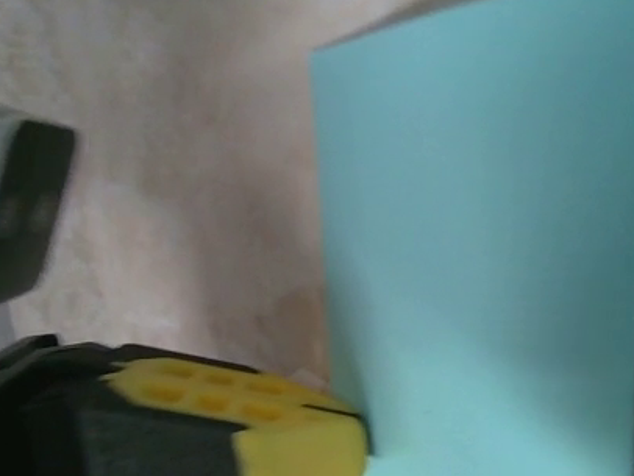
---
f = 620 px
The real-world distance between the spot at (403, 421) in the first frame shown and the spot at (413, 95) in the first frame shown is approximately 7.8 centimeters.
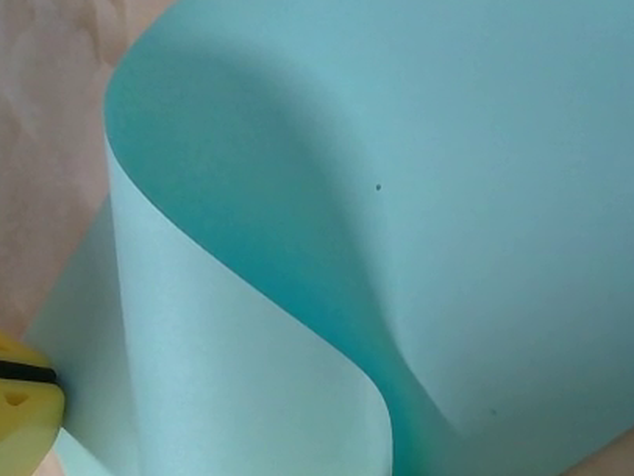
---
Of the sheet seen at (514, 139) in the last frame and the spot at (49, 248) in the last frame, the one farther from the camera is the spot at (49, 248) in the last frame.
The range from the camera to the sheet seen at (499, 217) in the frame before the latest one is 11.7 centimeters.
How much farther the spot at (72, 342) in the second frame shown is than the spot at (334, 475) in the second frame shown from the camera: 5.0 centimeters.
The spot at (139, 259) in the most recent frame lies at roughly 11.9 centimeters from the camera.
